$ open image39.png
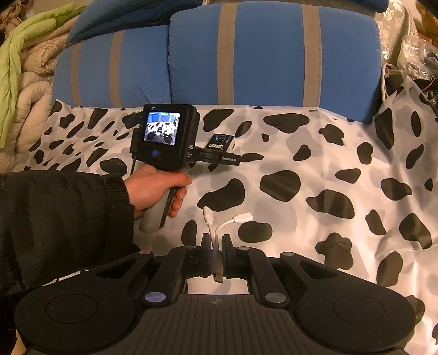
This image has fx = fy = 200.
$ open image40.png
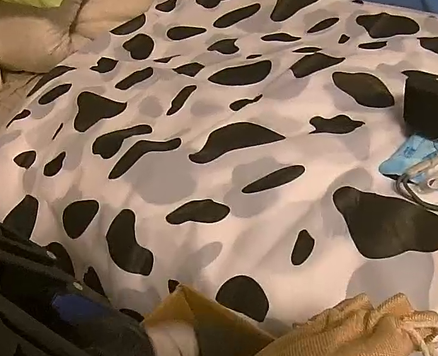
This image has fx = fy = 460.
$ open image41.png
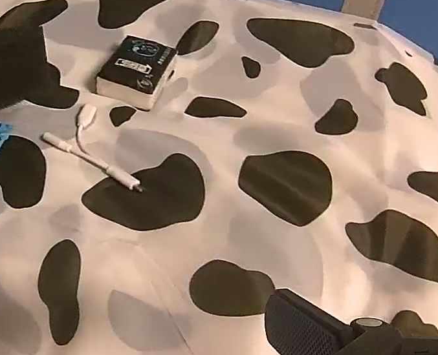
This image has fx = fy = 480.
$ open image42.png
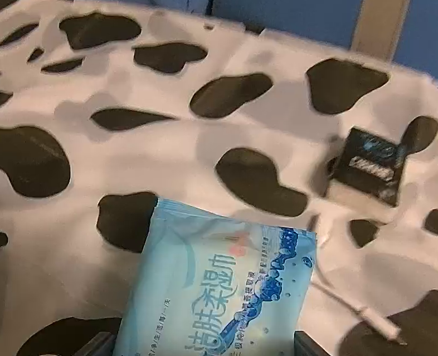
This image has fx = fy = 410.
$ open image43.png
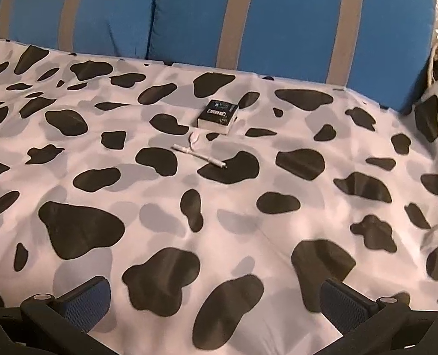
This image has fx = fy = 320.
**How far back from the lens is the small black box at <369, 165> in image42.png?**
About 28.3 cm.

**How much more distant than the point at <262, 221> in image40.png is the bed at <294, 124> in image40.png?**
About 11.4 cm.

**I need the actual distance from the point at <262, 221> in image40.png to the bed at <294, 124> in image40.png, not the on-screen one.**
About 15.4 cm.

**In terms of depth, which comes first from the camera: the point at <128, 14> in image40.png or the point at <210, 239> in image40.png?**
The point at <210, 239> in image40.png.

